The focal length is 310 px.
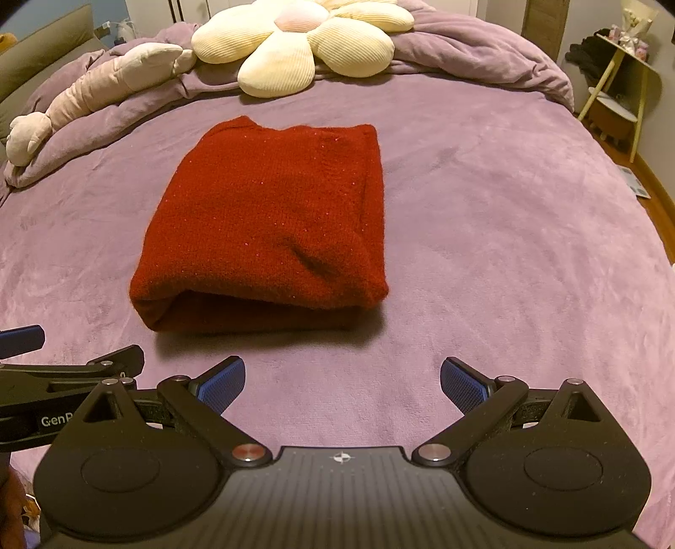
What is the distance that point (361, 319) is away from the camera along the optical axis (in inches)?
10.62

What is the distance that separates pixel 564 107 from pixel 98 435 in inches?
36.11

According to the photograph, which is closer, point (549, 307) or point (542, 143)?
point (549, 307)

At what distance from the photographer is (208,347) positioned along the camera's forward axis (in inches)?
10.41

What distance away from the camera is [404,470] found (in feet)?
0.169

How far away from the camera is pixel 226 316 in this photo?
251 mm

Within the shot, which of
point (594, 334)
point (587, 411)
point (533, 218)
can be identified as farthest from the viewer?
point (533, 218)

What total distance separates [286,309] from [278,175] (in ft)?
0.380

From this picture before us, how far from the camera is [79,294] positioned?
312 millimetres

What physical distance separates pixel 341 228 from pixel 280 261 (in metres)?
0.051

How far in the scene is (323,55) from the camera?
54.3 cm

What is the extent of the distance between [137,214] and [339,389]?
0.386m

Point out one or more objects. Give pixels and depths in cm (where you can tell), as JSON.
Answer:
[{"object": "cream flower-shaped cushion", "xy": [295, 38], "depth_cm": 53.3}, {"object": "long pale plush toy", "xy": [93, 93]}, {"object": "purple bedspread", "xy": [506, 232], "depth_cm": 31.9}, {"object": "dark red knitted garment", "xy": [274, 223], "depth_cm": 23.3}, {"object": "small side table", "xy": [638, 116]}]

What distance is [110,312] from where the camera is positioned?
11.59 inches

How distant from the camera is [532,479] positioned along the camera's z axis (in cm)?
4.2

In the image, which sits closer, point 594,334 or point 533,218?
point 594,334

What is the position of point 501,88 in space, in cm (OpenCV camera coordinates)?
(36.6, -45.0, 54.6)

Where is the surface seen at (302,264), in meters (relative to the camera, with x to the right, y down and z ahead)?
(-0.028, -0.016, 0.226)
